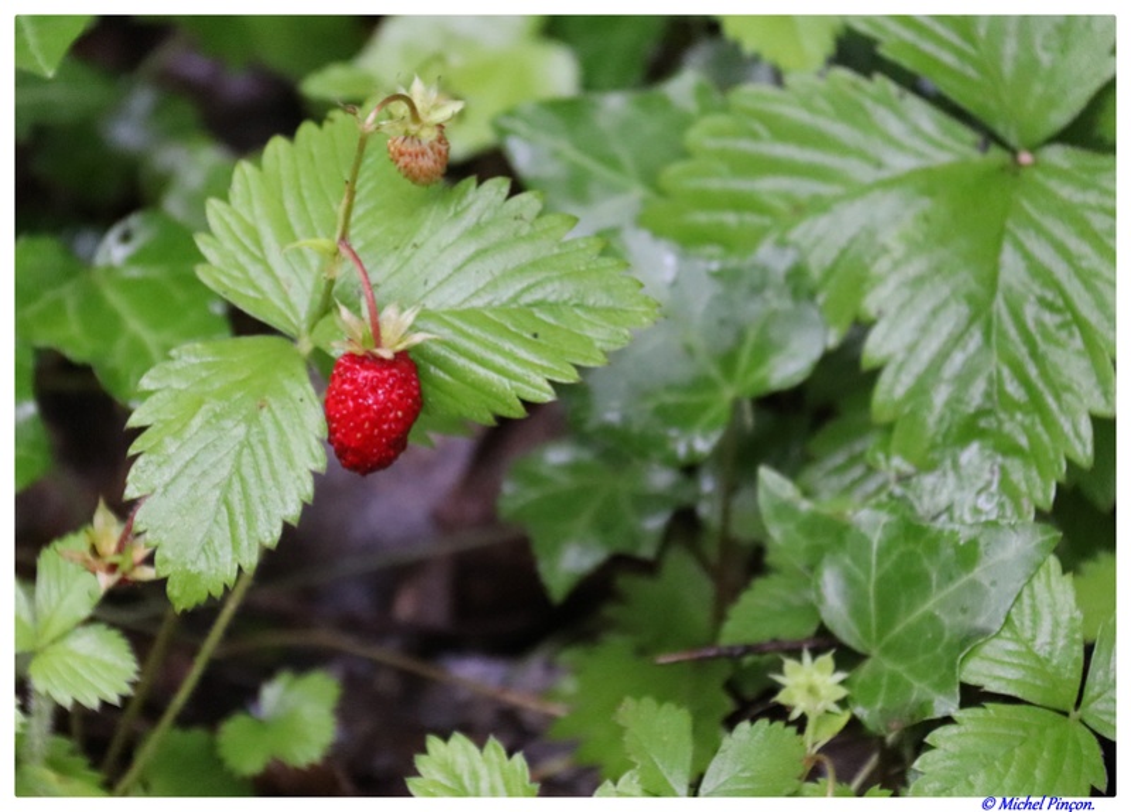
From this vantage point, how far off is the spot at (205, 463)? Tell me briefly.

8 inches, roughly.

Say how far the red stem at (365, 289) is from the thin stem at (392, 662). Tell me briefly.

Around 4 inches, point to point.

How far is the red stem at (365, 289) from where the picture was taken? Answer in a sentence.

The camera is 7 inches from the red stem at (365, 289).

